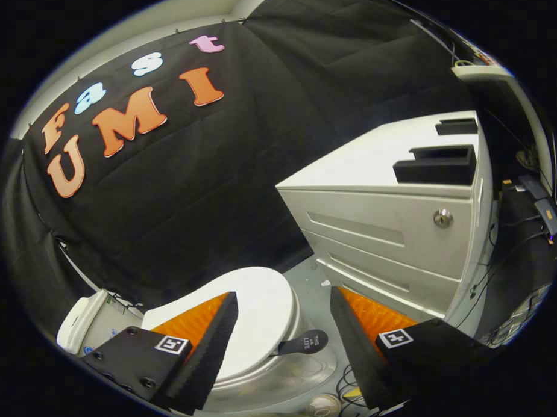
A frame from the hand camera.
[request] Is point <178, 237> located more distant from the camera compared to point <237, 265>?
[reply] Nope.
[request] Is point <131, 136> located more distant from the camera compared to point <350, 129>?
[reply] Nope.
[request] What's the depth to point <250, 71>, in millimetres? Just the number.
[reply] 874
